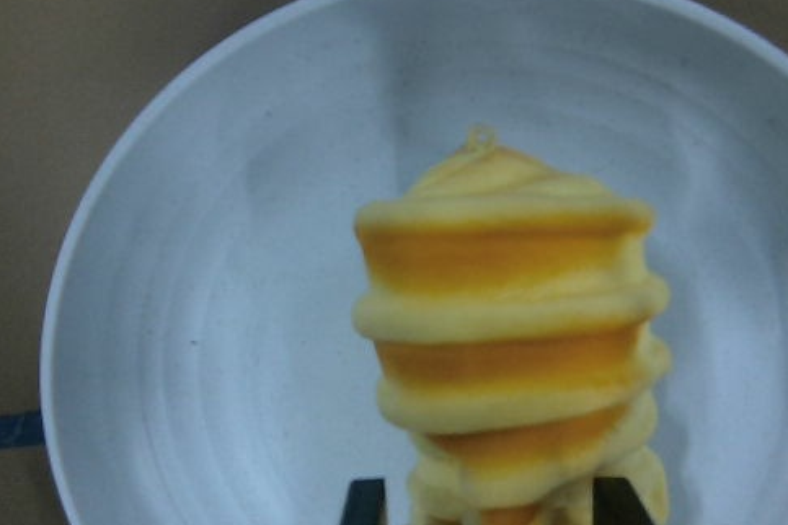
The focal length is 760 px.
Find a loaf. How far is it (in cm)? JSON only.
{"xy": [503, 333], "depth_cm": 13.5}
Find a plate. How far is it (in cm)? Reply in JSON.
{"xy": [234, 317], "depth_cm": 18.9}
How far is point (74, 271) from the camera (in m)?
0.165
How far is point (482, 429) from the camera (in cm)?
13.9
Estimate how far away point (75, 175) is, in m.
0.188
